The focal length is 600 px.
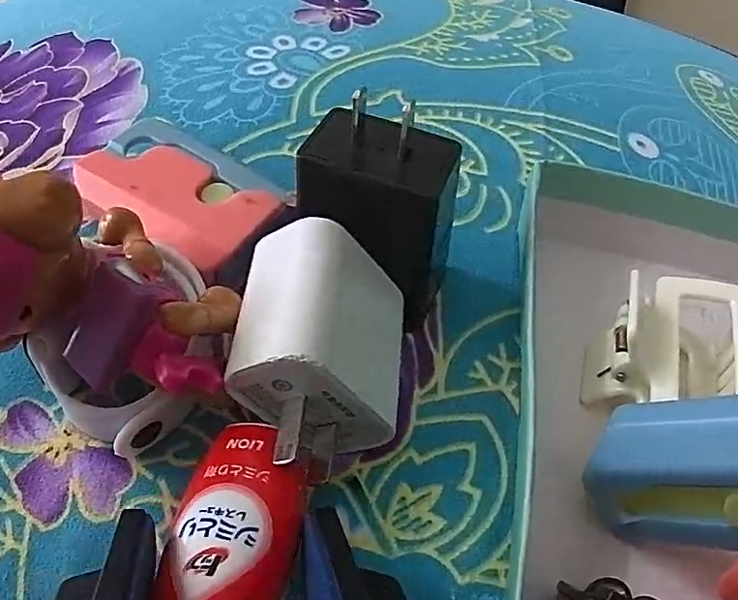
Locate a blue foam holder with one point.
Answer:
(737, 454)

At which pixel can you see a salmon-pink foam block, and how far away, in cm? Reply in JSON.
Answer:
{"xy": [171, 187], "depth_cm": 17.5}

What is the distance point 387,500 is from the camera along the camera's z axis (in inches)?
5.49

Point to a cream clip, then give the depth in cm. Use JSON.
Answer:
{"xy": [680, 339], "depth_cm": 14.4}

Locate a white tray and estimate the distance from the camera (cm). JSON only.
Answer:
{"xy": [562, 310], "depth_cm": 17.4}

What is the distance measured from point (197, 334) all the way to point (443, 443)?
6.9 centimetres

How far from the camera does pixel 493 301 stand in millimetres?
180

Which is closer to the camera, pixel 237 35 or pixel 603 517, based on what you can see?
pixel 603 517

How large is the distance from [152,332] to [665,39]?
13.02 inches

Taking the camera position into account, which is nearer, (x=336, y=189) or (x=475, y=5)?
(x=336, y=189)

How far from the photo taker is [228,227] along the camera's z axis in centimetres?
16.7

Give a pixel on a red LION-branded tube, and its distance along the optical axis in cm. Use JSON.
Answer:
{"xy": [224, 532], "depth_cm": 10.4}

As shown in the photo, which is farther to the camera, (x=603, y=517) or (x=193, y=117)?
(x=193, y=117)

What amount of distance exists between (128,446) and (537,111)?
0.664 feet

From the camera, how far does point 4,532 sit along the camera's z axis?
0.393 ft

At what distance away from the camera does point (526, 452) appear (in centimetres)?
11.7

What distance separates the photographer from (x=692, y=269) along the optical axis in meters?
0.188

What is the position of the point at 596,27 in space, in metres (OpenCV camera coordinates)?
(0.133, -0.150, 0.289)

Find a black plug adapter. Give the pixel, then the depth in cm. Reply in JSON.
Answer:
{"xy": [378, 192], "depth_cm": 14.4}

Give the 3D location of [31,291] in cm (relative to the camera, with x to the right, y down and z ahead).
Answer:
(-6.7, -0.3, 10.5)

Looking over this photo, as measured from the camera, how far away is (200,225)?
16.6 centimetres

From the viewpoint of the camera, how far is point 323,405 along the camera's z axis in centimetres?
12.9

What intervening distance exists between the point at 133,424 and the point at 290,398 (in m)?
0.039
